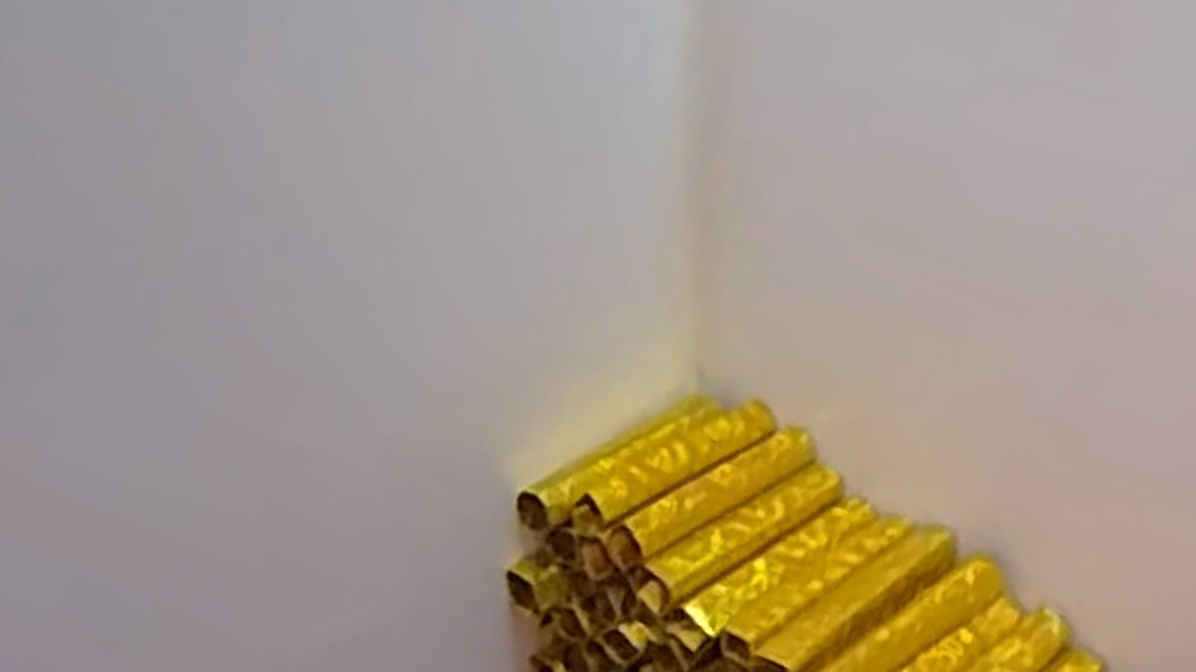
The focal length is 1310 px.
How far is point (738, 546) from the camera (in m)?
0.639
